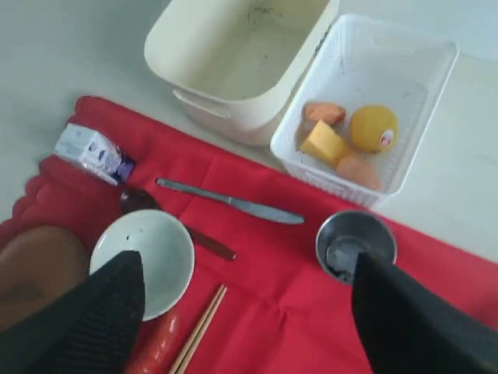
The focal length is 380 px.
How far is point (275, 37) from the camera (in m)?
0.59
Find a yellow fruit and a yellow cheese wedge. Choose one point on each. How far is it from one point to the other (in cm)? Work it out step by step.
Yellow fruit: at (374, 128), depth: about 45.3 cm
Yellow cheese wedge: at (322, 144), depth: about 47.6 cm
Offset in the image plane: about 5.9 cm
Depth offset = 47.6 - 45.3 = 2.3 cm
Distance = sqrt(offset in the image plane^2 + depth offset^2) = sqrt(5.9^2 + 2.3^2) = 6.3 cm
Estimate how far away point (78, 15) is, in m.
0.69
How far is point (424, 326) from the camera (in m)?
0.08
